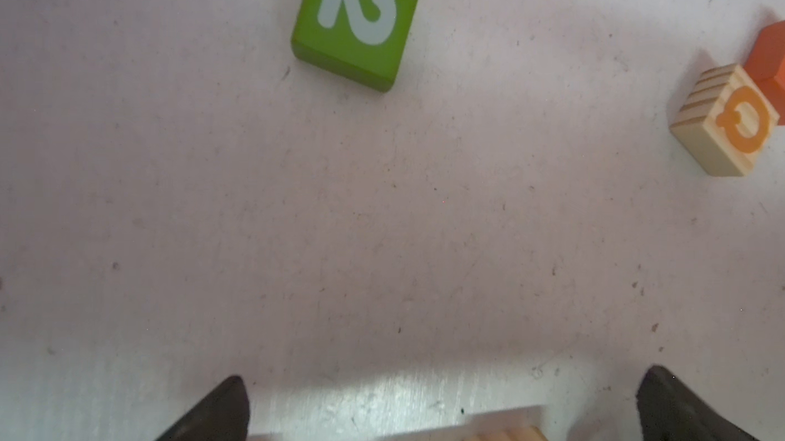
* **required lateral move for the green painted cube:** Left
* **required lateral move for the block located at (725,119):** Right
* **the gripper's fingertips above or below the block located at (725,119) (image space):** Below
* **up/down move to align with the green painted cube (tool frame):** 3 in up
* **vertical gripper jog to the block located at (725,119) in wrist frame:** 2 in up
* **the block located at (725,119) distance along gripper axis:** 3 in
